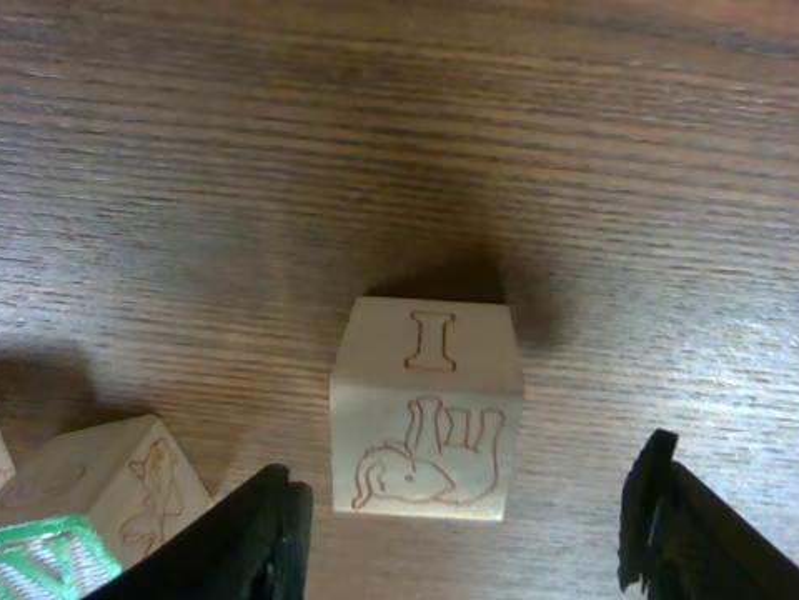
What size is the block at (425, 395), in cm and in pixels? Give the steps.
True span ≈ 3.9 cm
Edge pixels: (418, 515), (432, 302)
Apparent span = √((432 - 418)² + (515 - 302)²) = 213 px
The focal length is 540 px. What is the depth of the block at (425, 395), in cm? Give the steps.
Depth = focal length × true span / apparent span = 540 × 3.9 / 213 = 9.9 cm
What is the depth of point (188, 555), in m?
0.060
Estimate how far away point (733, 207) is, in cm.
10.1
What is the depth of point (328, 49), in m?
0.091
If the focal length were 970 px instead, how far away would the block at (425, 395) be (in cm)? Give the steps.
Depth = focal length × true span / apparent span = 970 × 3.9 / 213 = 17.8 cm
